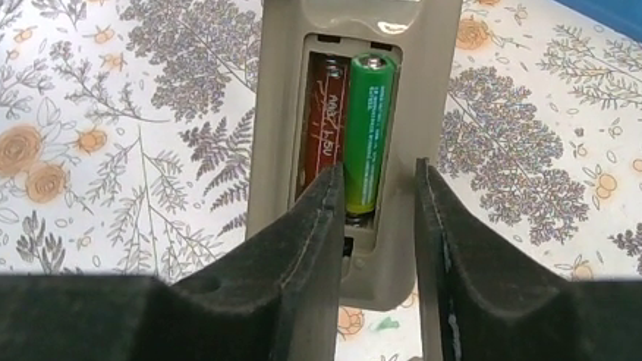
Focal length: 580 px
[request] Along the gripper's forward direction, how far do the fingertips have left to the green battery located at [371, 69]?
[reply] 1.1 centimeters
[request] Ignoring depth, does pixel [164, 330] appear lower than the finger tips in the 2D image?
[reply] Yes
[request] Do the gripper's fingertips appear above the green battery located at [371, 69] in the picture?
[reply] No
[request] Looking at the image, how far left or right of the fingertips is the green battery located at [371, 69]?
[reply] Left 0.2 centimeters
